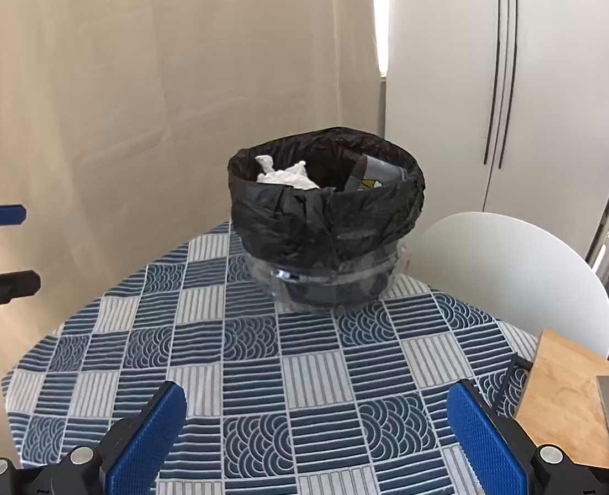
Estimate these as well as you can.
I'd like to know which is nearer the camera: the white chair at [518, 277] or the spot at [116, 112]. white chair at [518, 277]
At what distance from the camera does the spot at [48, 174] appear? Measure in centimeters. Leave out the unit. 51.6
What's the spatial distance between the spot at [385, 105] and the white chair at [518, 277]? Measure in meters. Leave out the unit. 1.118
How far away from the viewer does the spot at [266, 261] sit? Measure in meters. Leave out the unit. 0.396
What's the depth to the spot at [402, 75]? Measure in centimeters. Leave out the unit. 125.4
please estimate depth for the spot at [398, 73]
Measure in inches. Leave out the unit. 49.6
